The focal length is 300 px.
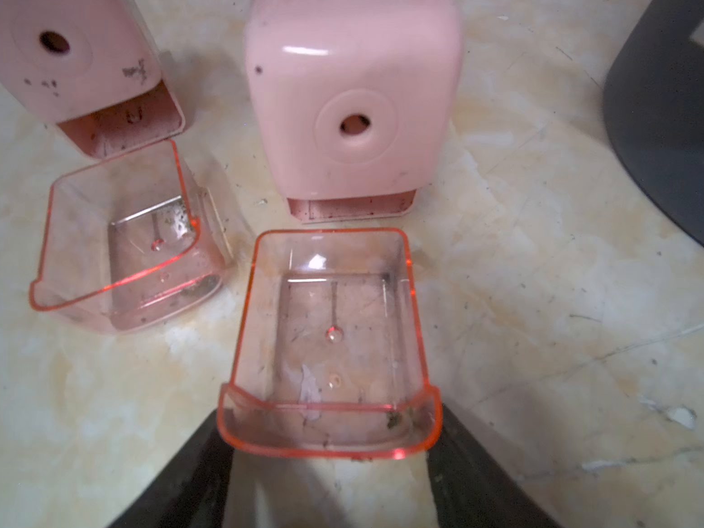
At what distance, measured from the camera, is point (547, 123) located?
6.61 inches

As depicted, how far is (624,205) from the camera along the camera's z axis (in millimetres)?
145

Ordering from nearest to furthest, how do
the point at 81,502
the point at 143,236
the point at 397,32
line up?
the point at 397,32 → the point at 81,502 → the point at 143,236

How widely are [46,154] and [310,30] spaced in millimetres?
189

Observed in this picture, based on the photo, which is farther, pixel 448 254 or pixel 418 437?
pixel 448 254

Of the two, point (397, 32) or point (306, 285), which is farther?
point (306, 285)

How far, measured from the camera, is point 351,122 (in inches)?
3.42

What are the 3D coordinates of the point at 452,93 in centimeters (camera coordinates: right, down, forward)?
(2.7, -4.3, 8.3)

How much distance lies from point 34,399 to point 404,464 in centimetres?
13.7

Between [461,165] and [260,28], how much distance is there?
0.114m

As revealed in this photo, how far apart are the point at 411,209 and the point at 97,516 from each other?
0.506 ft

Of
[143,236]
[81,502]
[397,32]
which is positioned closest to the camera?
[397,32]

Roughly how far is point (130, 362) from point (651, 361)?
190mm

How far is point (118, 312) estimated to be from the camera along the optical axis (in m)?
0.111

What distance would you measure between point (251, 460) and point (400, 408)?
0.052 metres

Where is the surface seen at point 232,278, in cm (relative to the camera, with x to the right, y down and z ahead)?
(-5.2, 0.6, 12.7)

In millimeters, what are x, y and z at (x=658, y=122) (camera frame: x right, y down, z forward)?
(127, -55, 137)

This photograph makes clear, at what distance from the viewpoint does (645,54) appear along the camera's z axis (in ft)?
0.463

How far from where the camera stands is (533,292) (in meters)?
0.126

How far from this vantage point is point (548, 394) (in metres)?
0.110

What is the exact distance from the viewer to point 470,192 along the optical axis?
148 mm

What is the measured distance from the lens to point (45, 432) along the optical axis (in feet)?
0.329
